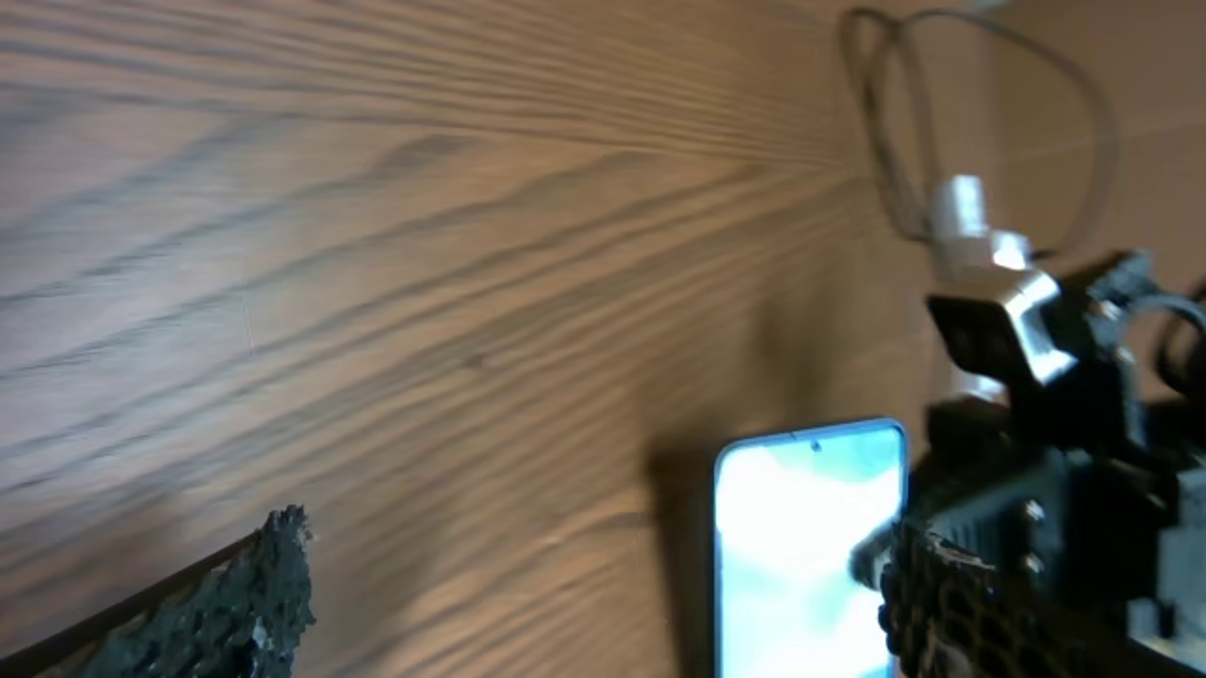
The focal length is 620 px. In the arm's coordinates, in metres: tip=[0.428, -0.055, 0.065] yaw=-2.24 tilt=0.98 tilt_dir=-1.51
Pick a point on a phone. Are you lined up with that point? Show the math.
Phone: pixel (811, 483)
Where the gripper would land if it went straight down: (364, 506)
Gap right in the picture ≈ 0.152 m
Gap up in the picture ≈ -0.001 m
Picture right, in the arm's axes = (cos(yaw), sin(yaw)) = (cos(-2.24), sin(-2.24)) = (-0.620, -0.784)
Picture up, in the arm's axes = (-sin(yaw), cos(yaw)) = (0.784, -0.620)
Move = gap right * picture right + gap up * picture up = 0.152 * (-0.620, -0.784) + (-0.001) * (0.784, -0.620) = (-0.095, -0.119) m
Target = tip + move = (0.428, -0.055) + (-0.095, -0.119) = (0.333, -0.174) m
Distance to move = sqrt((-0.095)^2 + (-0.119)^2) = 0.152 m
Lined up (within 0.02 m)? 0.152 >= 0.02, so no
